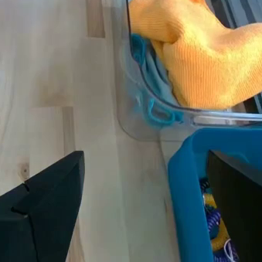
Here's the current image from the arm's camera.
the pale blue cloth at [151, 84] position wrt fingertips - Right: 1 cm, up: 0 cm and forward: 14 cm
